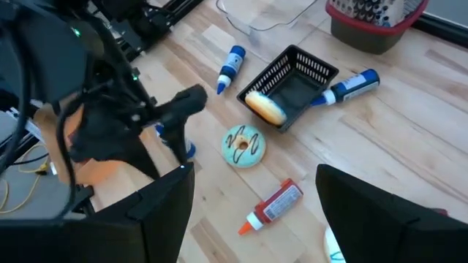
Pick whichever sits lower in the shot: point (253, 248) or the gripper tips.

point (253, 248)

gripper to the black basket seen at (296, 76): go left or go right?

right

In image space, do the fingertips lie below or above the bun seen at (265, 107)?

below

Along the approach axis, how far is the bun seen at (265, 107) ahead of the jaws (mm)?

289 mm

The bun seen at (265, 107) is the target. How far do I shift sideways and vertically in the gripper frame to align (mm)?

right 40 mm, then down 43 mm

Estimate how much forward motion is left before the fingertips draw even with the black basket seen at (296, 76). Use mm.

405 mm

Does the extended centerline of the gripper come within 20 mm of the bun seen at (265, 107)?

nope

